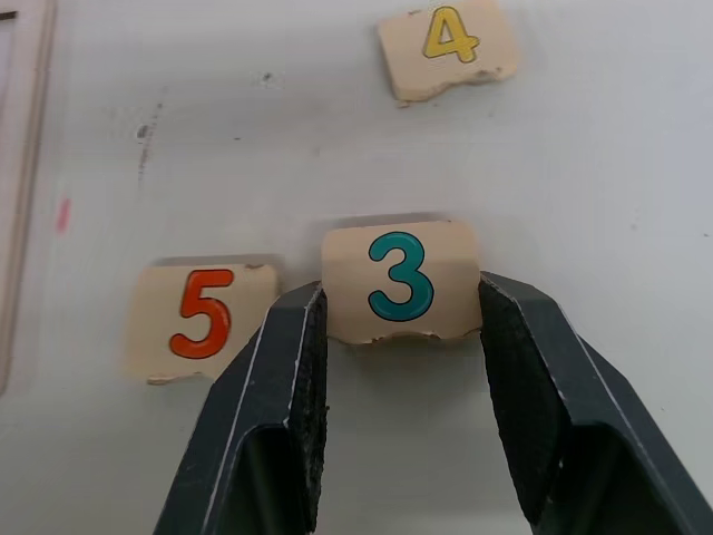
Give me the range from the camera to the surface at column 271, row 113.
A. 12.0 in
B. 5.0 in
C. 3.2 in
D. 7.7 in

B.

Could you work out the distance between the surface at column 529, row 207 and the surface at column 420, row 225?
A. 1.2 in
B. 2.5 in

A.

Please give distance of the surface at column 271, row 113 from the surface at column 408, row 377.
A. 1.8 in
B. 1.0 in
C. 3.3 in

C.

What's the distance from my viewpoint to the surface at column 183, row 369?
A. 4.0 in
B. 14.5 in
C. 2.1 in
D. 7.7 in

A.

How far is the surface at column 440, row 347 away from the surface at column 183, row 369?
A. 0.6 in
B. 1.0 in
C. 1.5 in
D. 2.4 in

D.

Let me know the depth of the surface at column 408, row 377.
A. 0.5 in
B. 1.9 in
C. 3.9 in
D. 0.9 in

C.

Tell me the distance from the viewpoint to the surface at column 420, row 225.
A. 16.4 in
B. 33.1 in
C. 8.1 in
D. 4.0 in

D.

